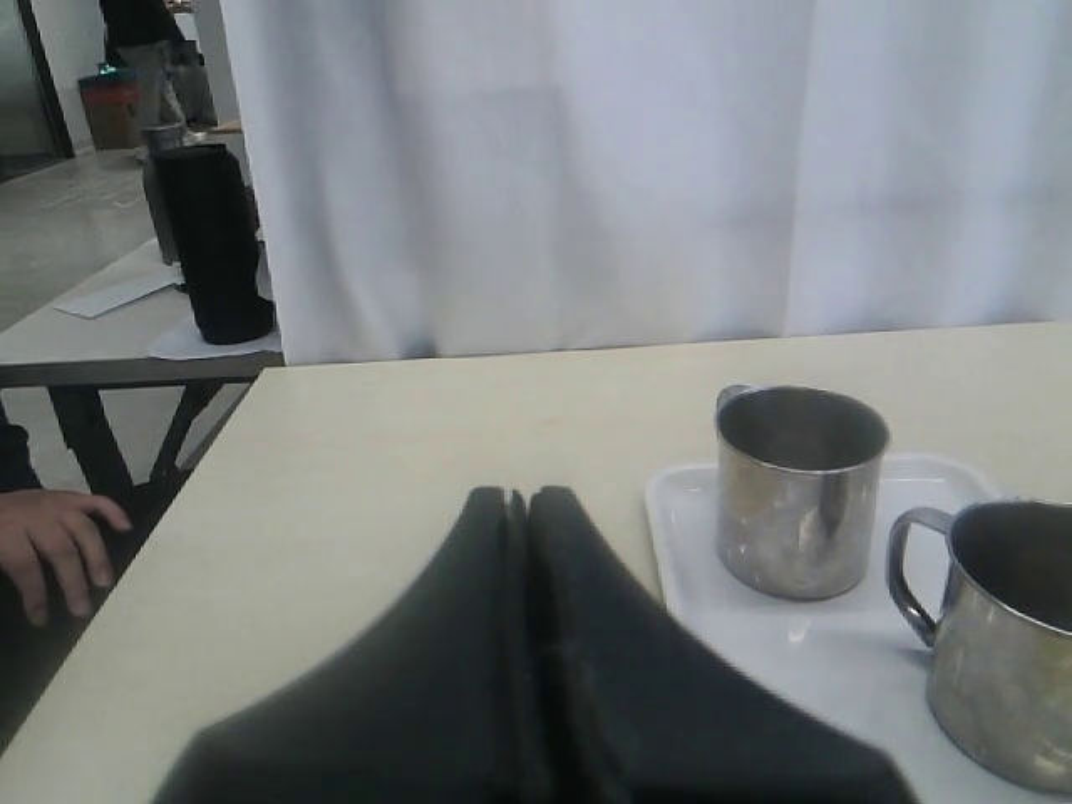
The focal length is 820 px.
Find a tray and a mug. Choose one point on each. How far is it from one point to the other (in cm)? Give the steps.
Tray: pixel (843, 657), depth: about 39.3 cm
Mug: pixel (801, 451), depth: about 46.7 cm
Difference across the image: about 8.9 cm
Depth difference = 46.7 - 39.3 = 7.4 cm
Total distance = sqrt(difference across the image^2 + depth difference^2) = sqrt(8.9^2 + 7.4^2) = 11.6 cm
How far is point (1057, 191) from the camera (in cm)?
66.0
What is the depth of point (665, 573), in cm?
44.5
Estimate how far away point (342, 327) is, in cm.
74.2
